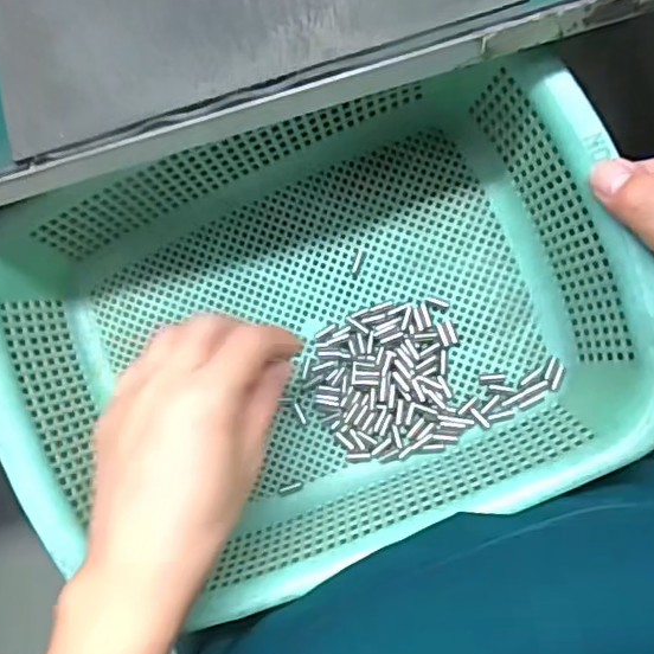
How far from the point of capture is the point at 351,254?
1.240 ft

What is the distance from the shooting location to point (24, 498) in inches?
12.01

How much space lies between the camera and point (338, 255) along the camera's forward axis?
14.90 inches

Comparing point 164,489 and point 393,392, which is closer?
point 164,489

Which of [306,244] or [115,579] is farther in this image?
[306,244]

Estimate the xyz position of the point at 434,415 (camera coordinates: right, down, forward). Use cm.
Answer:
(5.7, 4.8, 36.0)

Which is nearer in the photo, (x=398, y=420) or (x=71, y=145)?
(x=71, y=145)

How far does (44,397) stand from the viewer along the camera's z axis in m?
0.334

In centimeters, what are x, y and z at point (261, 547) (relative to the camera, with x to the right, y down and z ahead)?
(-3.4, 11.5, 33.9)

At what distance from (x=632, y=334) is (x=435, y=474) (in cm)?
11.4

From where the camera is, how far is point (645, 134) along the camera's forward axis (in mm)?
919

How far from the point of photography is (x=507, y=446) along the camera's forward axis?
33.6 centimetres

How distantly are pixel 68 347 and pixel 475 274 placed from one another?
0.228 m

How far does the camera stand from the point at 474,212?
1.193 ft

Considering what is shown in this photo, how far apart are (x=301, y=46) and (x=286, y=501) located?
0.766 ft

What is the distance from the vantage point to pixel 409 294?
37.4cm

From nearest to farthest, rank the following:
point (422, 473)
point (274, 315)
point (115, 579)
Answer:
1. point (115, 579)
2. point (422, 473)
3. point (274, 315)

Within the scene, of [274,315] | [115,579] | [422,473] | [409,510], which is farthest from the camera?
[274,315]

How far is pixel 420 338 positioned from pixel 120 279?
6.80 inches

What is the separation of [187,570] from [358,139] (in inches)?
9.28

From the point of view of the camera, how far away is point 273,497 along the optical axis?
0.371 meters

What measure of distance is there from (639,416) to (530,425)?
63 mm

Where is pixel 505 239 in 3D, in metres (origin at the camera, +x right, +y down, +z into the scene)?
(0.095, -0.046, 0.362)
